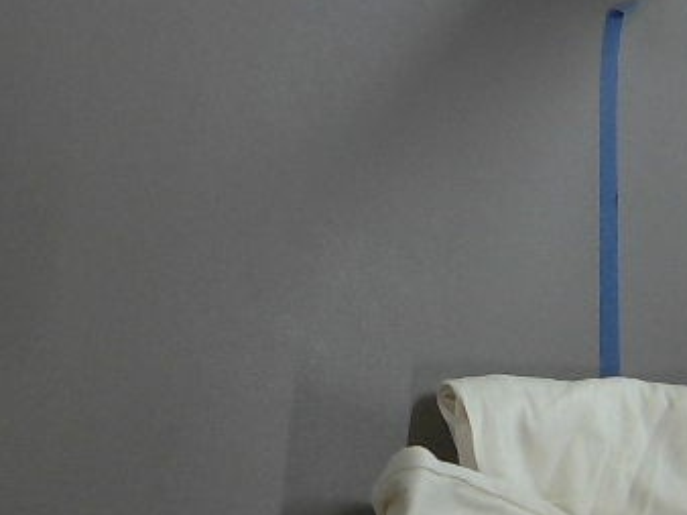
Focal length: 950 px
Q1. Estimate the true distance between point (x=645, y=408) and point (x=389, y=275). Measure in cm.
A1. 12 cm.

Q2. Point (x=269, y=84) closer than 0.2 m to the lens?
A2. No.

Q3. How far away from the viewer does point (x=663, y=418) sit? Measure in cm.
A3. 39 cm.

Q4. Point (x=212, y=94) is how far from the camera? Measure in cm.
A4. 34 cm.

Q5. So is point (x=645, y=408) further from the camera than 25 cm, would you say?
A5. Yes.

